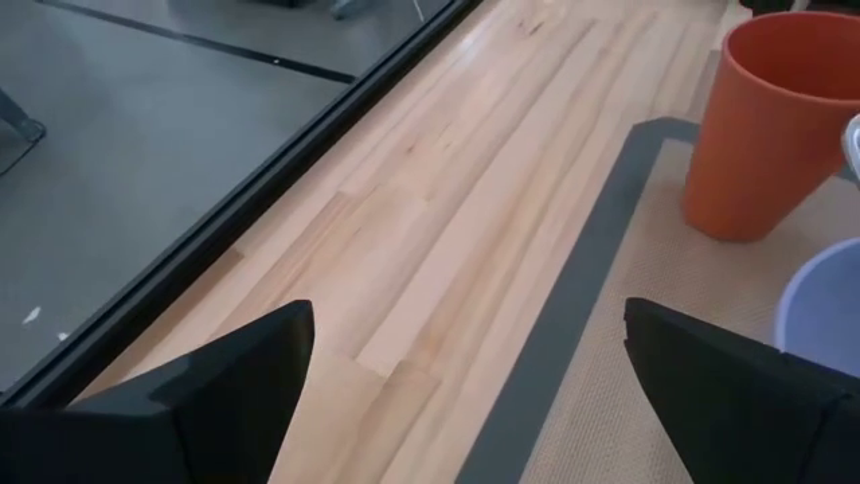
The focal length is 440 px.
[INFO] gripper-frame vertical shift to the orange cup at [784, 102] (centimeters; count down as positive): -5.0
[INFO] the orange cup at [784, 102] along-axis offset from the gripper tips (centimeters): 10.4
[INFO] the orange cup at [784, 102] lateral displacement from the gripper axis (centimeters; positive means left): -14.4
